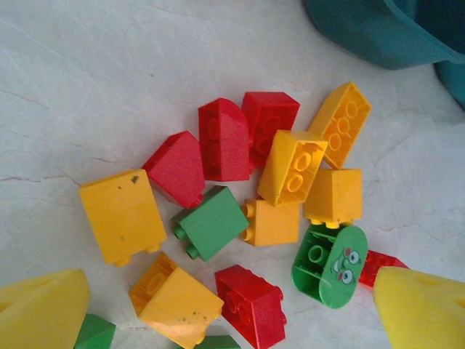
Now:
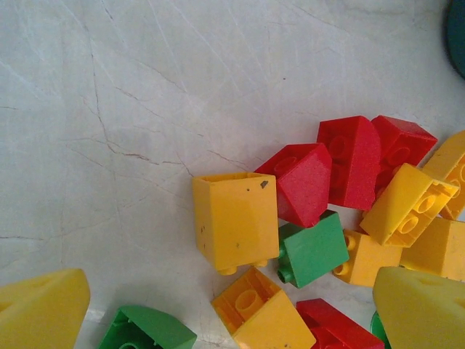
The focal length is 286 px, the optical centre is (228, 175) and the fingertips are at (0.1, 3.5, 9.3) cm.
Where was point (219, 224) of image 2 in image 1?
[98, 224]
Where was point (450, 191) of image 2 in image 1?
[322, 146]
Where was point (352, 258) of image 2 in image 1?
[253, 223]
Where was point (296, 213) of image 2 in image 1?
[175, 198]
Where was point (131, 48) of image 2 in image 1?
out of view
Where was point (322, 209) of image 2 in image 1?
[201, 189]
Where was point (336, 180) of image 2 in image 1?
[216, 159]
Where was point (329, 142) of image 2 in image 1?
[207, 125]
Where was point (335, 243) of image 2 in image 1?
[231, 214]
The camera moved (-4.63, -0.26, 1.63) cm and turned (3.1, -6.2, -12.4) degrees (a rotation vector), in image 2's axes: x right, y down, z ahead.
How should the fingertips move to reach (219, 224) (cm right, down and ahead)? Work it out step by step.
Match in image 1: (98, 224)
Lens distortion: small
Without the rotation = (98, 224) rotated by (-3.1, 6.2, 12.4) degrees = (124, 213)
Parallax in x = 124 - 219 = -95 px
Pixels from centre = 124 - 228 = -104 px
Depth = (focal length * move right - pixels from centre * move ahead) / parallax = (286 * (-4.63) - (-104) * 1.63) / (-95) = (-1324.18 - (-169.52)) / (-95) = -1154.66 / (-95) = 12.2 cm
Right of the camera = (x - centre x) * depth / focal length = (219 - 228) * 12.2 / 286 = -0.4 cm
Down from the camera = (y - centre y) * depth / focal length = (224 - 175) * 12.2 / 286 = 2.1 cm
From the fingertips = (right, down, depth) - fingertips = (-0.4, 2.1, 12.2) - (0.1, 3.5, 9.3) = (-0.5, -1.4, 2.9) cm
Between the fingers? no
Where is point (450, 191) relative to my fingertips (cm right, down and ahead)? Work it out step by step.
Match in image 1: (322, 146)
Lens distortion: small
Without the rotation = (322, 146) rotated by (-3.1, 6.2, 12.4) degrees = (360, 186)
Parallax in x = 360 - 450 = -90 px
Pixels from centre = 360 - 228 = 132 px
Depth = (focal length * move right - pixels from centre * move ahead) / parallax = (286 * (-4.63) - 132 * 1.63) / (-90) = (-1324.18 - 215.16) / (-90) = -1539.34 / (-90) = 17.1 cm
Right of the camera = (x - centre x) * depth / focal length = (450 - 228) * 17.1 / 286 = 13.3 cm
Down from the camera = (y - centre y) * depth / focal length = (191 - 175) * 17.1 / 286 = 1.0 cm
From the fingertips = (right, down, depth) - fingertips = (13.3, 1.0, 17.1) - (0.1, 3.5, 9.3) = (13.2, -2.5, 7.8) cm
Between the fingers? no
